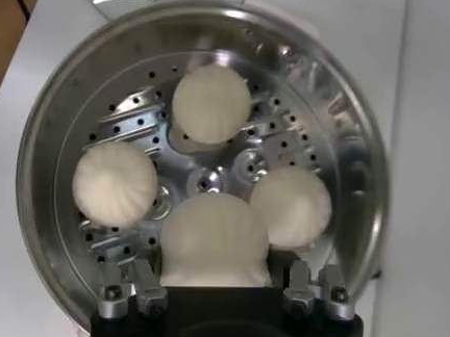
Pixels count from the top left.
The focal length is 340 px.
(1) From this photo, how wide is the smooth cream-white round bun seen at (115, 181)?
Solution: Around 7.2 cm across.
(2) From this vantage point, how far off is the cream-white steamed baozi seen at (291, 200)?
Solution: It's 29.3 cm away.
